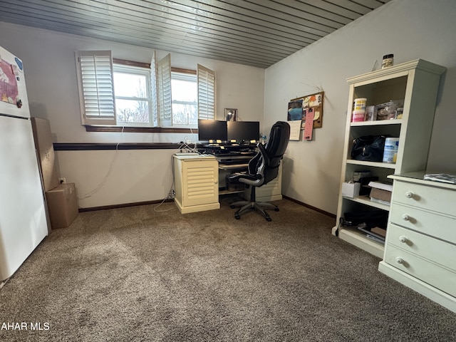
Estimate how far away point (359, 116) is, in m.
1.845
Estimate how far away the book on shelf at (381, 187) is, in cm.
172.1
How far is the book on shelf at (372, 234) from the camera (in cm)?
182.0
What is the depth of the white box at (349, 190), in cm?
195.1
